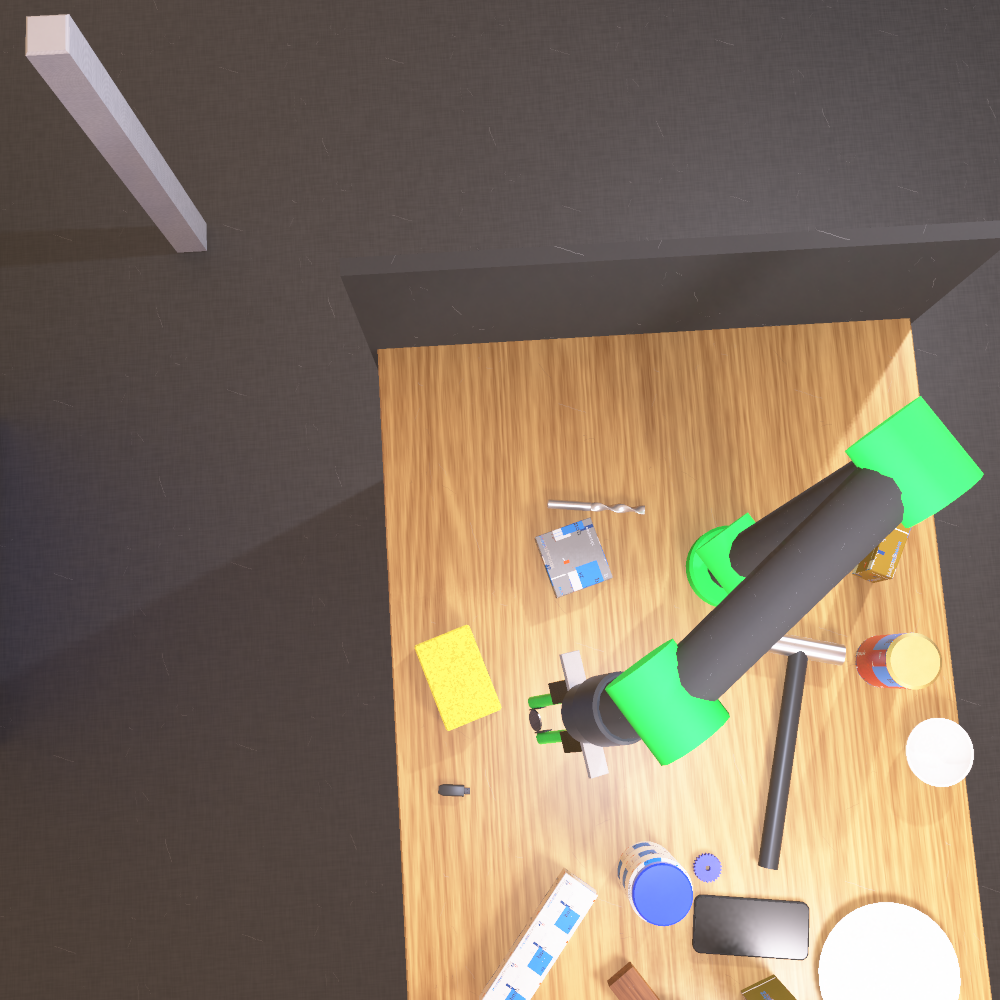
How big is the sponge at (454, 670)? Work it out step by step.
Physical size ≈ 11.2 cm
Opposite edges: (440, 635), (474, 719)
Apparent size = √((474 − 440)² + (719 − 635)²) = 91 px
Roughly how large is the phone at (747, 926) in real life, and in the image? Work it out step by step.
Physical size ≈ 14.1 cm
Opposite edges: (693, 923), (808, 931)
Apparent size = √((808 − 693)² + (931 − 923)²) = 115 px
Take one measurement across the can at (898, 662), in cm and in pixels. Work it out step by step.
Physical size ≈ 6.3 cm
Opposite edges: (898, 634), (898, 688)
Apparent size = 688 − 634 = 54 px
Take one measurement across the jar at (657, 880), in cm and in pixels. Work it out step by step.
Physical size ≈ 7.0 cm
Opposite edges: (632, 906), (676, 861)
Apparent size = √((676 − 632)² + (906 − 861)²) = 63 px
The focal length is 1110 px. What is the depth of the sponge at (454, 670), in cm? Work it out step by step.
Distance = focal length × physical size ÷ apparent size = 1110 × 11.2 ÷ 91 = 136.6 cm
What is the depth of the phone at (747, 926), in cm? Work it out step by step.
Distance = focal length × physical size ÷ apparent size = 1110 × 14.1 ÷ 115 = 136.1 cm
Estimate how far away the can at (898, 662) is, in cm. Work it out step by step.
Distance = focal length × physical size ÷ apparent size = 1110 × 6.3 ÷ 54 = 129.5 cm
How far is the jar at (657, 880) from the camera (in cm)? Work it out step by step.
Distance = focal length × physical size ÷ apparent size = 1110 × 7.0 ÷ 63 = 123.3 cm
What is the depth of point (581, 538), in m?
1.417
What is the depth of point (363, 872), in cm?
227.1
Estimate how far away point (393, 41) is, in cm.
254.2
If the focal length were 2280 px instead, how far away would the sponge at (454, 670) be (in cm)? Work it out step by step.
Distance = focal length × physical size ÷ apparent size = 2280 × 11.2 ÷ 91 = 280.6 cm
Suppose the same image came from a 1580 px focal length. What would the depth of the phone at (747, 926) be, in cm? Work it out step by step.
Distance = focal length × physical size ÷ apparent size = 1580 × 14.1 ÷ 115 = 193.7 cm
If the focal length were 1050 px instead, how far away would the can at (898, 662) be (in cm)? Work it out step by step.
Distance = focal length × physical size ÷ apparent size = 1050 × 6.3 ÷ 54 = 122.5 cm
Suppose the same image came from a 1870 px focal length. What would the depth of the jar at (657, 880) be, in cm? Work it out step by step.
Distance = focal length × physical size ÷ apparent size = 1870 × 7.0 ÷ 63 = 207.8 cm
